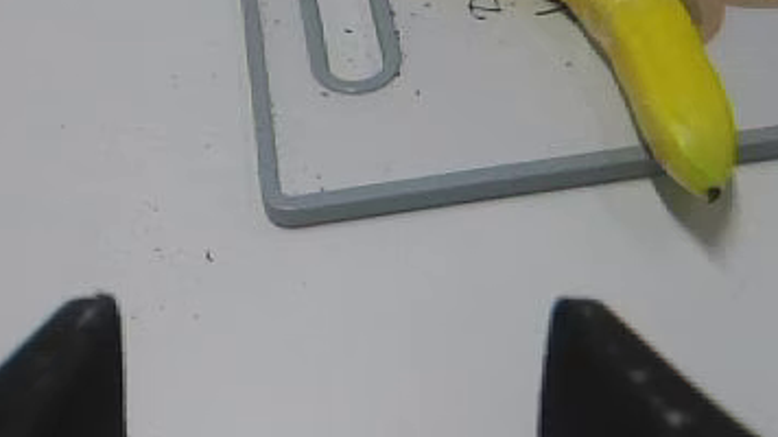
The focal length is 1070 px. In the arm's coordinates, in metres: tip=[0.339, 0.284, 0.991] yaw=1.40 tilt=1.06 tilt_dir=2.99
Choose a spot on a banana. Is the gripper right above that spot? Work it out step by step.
Banana: pixel (613, 29)
Where the gripper would land: below the image
Error right in the image ≈ 0.114 m
Error up in the image ≈ 0.254 m
Image right, in the arm's axes = (cos(yaw), sin(yaw)) = (cos(1.40), sin(1.40)) = (0.170, 0.985)
Image up, in the arm's axes = (-sin(yaw), cos(yaw)) = (-0.985, 0.170)
Move = error right * image right + error up * image up = 0.114 * (0.170, 0.985) + 0.254 * (-0.985, 0.170) = (-0.231, 0.155) m
Goal = tip + move = (0.339, 0.284) + (-0.231, 0.155) = (0.108, 0.439) m
Length of the move = sqrt((-0.231)^2 + 0.155^2) = 0.278 m
Lined up (within 0.02 m)? 0.278 >= 0.02, so no
